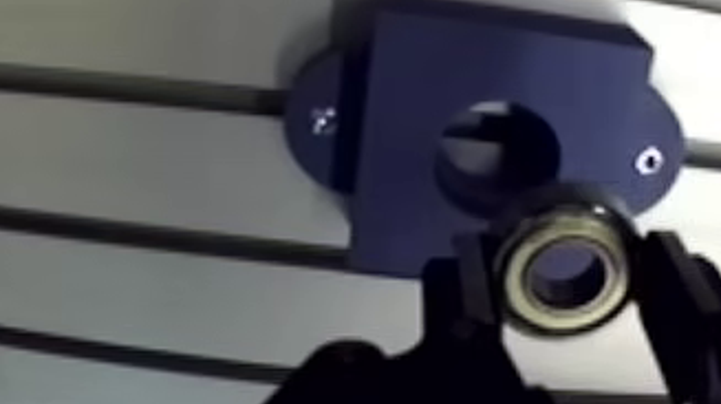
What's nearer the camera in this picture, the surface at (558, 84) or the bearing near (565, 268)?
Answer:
the bearing near (565, 268)
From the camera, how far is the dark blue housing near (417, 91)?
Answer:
220mm
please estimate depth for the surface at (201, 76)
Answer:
246mm
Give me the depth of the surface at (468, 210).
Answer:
238mm
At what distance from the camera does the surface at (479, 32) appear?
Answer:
213mm
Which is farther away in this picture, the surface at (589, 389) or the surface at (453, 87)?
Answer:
the surface at (589, 389)
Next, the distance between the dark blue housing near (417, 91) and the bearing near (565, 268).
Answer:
66mm
